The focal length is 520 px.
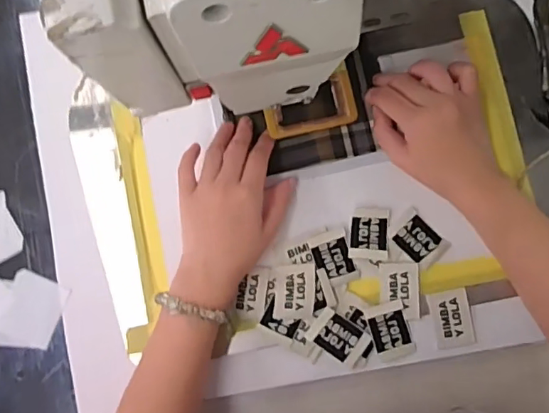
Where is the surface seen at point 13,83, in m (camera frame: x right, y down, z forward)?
(-0.255, -0.120, 0.504)

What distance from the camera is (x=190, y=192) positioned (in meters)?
0.44

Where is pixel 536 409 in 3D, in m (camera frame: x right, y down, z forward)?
(0.232, 0.180, 0.458)

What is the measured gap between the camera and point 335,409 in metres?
0.47

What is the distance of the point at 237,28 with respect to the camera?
258 mm

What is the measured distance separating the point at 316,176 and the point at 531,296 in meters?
0.21

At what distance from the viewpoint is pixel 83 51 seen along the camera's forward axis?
0.825ft

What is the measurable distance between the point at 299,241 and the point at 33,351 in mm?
259

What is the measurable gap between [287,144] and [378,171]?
87 millimetres

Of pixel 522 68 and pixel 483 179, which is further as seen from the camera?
pixel 522 68

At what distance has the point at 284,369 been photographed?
463 millimetres

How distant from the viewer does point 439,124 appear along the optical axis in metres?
0.42

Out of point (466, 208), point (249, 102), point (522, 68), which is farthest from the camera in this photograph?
point (522, 68)

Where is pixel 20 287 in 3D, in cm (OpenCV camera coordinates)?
(-23.4, 7.4, 47.6)

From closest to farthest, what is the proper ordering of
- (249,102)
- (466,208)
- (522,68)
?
(249,102), (466,208), (522,68)

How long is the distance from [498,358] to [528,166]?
0.18 m

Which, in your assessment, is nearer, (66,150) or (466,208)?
(466,208)

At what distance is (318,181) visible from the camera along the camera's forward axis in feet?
1.55

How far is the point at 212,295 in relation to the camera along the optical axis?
41.9 cm

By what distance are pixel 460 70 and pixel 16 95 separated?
41.1 cm

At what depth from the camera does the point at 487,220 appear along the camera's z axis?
42.7cm

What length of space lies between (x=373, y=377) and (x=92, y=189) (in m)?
0.31

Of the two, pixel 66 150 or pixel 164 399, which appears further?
pixel 66 150
